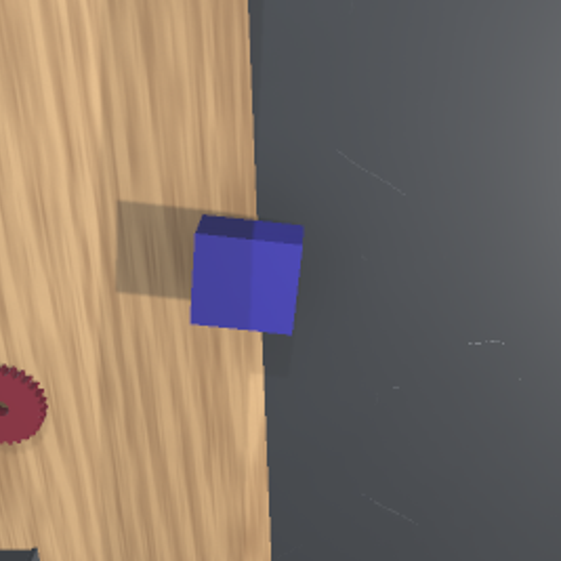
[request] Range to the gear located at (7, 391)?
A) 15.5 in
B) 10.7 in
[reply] A
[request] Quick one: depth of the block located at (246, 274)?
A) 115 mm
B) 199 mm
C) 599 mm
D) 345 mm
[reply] D
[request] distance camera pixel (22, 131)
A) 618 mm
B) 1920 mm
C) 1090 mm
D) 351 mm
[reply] D
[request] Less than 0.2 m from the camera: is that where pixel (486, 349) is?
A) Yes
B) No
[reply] B
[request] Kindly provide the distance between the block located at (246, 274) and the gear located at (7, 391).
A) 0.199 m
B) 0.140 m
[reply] B
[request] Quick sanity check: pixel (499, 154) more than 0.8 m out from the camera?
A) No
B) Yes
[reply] A
